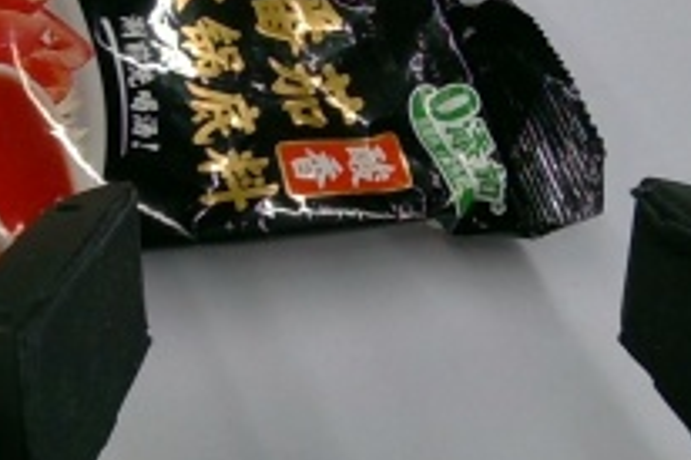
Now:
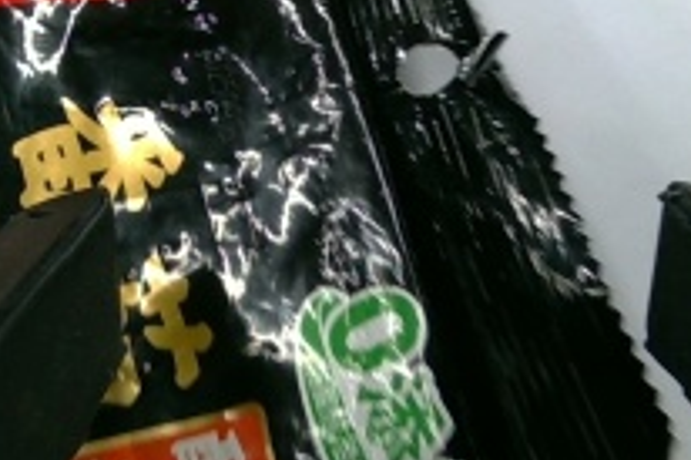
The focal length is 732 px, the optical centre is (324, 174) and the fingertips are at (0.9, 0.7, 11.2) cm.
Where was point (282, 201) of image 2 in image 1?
[397, 45]
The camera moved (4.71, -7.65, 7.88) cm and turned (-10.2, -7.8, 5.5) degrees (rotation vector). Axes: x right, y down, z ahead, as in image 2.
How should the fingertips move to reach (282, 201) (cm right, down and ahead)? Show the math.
Match in image 1: (397, 45)
Lens distortion: small
With the camera's turn undone = (397, 45) rotated by (10.2, 7.8, -5.5) degrees = (486, -112)
Disparity in y = -112 - 201 = -313 px
Pixels from centre = -112 - 174 = -286 px
Depth = (focal length * move down - pixels from centre * move ahead) / disparity = (732 * (-7.65) - (-286) * 7.88) / (-313) = (-5599.8 - (-2253.68)) / (-313) = -3346.12 / (-313) = 10.7 cm
Right of the camera = (x - centre x) * depth / focal length = (282 - 324) * 10.7 / 732 = -0.6 cm
Down from the camera = (y - centre y) * depth / focal length = (201 - 174) * 10.7 / 732 = 0.4 cm
From the fingertips = (right, down, depth) - fingertips = (-0.6, 0.4, 10.7) - (0.9, 0.7, 11.2) = (-1.5, -0.3, -0.5) cm
Between the fingers? yes
